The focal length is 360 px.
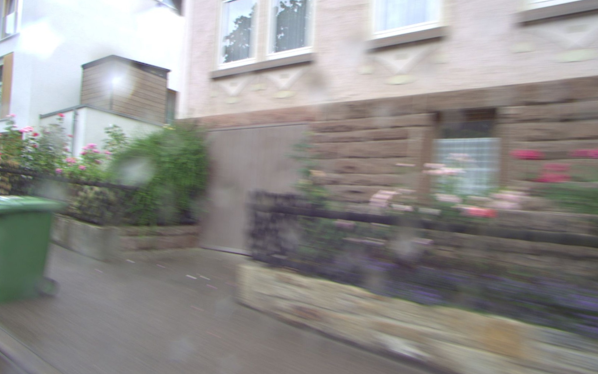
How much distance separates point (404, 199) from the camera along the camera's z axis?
15.4 feet

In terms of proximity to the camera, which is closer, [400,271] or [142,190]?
[400,271]

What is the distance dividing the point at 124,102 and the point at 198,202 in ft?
23.0

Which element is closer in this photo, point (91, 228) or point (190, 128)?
point (91, 228)

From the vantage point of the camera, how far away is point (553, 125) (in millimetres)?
4313

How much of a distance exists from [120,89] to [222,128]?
7.12 metres

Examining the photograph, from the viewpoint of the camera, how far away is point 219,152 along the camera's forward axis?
23.5 ft

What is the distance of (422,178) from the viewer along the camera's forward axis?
16.7 feet

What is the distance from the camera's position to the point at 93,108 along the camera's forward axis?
10830 millimetres

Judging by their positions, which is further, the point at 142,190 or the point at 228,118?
the point at 228,118

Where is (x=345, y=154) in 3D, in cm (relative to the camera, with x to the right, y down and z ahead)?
(73, -49, 570)

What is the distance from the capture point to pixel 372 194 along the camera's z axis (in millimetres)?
5427

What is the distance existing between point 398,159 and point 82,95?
12.3 meters

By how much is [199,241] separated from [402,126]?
4436mm

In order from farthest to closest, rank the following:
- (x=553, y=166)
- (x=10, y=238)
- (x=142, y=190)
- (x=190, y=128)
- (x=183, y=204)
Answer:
(x=190, y=128)
(x=183, y=204)
(x=142, y=190)
(x=10, y=238)
(x=553, y=166)

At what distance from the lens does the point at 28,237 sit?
397cm

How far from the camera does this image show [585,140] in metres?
4.16

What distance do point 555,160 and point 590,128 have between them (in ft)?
1.55

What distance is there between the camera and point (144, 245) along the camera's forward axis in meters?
6.34

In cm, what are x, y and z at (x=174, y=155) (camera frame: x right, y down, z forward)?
(-229, -55, 680)

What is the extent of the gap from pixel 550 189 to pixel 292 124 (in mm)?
3950

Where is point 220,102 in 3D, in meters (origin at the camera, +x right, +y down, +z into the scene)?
(-1.54, -1.59, 7.31)

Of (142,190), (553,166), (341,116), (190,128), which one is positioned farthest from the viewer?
(190,128)
